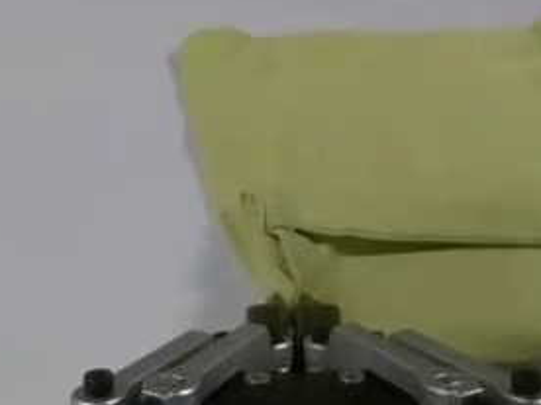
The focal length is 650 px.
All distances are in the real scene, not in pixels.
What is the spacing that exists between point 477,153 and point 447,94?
0.195 feet

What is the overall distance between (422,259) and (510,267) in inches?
1.43

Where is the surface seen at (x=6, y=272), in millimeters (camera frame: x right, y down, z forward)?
(-110, 29, 269)

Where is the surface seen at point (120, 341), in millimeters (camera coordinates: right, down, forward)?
(-57, 52, 248)

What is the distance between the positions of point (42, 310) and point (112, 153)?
10.4cm

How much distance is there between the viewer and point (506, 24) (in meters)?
0.480

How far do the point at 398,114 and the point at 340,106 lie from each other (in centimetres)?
3.3

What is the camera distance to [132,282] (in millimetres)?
271

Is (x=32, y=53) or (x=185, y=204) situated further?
(x=32, y=53)

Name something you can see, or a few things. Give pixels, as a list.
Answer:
- green fabric (291, 267)

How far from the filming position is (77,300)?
0.261 meters

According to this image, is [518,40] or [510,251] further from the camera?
[518,40]

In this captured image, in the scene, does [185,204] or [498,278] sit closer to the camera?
[498,278]

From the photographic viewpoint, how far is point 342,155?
33.1 centimetres

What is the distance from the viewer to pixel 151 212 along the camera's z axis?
0.303m

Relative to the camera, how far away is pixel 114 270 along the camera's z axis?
275 mm

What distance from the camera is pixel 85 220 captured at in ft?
0.969

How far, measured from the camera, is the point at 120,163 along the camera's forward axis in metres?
0.329
